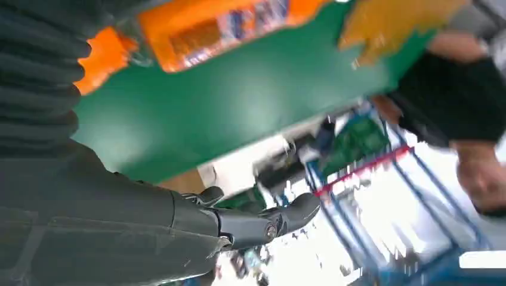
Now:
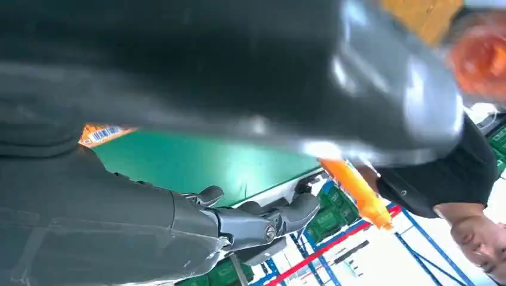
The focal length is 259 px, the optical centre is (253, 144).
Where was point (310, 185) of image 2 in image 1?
[335, 121]
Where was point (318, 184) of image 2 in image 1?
[343, 120]
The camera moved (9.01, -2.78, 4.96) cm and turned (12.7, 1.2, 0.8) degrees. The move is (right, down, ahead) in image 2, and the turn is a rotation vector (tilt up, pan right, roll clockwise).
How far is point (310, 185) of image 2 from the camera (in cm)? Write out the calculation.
Match in image 1: (335, 121)
Lens distortion: small
With the camera's turn undone = (335, 121) rotated by (-12.7, -1.2, -0.8) degrees = (329, 178)
Disparity in x = 329 - 310 = 19 px
Pixels from centre = 329 - 253 = 76 px
Depth = (focal length * move right - pixels from centre * move ahead) / disparity = (259 * 9.01 - 76 * 4.96) / 19 = (2333.59 - 376.96) / 19 = 1956.63 / 19 = 103.0 cm
